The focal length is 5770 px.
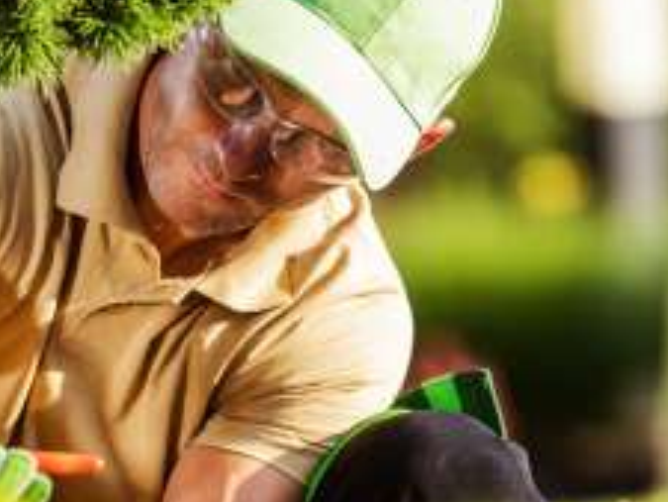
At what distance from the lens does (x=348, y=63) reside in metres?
6.87

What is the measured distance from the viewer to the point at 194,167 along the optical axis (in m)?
7.08

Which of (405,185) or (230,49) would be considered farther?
(405,185)

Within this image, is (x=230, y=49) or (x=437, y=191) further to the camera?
(x=437, y=191)

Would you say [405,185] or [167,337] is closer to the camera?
[167,337]

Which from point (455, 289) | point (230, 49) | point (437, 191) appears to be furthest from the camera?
point (437, 191)

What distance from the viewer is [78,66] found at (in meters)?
7.49

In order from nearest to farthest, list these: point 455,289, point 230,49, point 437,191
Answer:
point 230,49
point 455,289
point 437,191

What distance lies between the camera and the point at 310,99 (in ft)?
22.2

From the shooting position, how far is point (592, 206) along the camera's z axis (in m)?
31.0

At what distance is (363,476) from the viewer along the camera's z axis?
7100mm

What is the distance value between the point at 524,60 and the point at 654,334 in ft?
21.7

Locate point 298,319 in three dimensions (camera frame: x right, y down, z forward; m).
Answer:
(-0.05, 0.09, 7.47)

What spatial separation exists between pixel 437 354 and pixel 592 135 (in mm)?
13500

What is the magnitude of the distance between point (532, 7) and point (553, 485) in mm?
7731

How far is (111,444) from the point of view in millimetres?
7479

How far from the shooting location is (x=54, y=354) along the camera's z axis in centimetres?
744

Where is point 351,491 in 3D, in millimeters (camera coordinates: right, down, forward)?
(22, 298, 7159)

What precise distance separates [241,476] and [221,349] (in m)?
0.26

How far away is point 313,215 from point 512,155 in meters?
23.8

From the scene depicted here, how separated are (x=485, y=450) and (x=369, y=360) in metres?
0.61

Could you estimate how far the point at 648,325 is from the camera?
2501 centimetres

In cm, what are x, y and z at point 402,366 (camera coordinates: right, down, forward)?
(9, 15, 773)
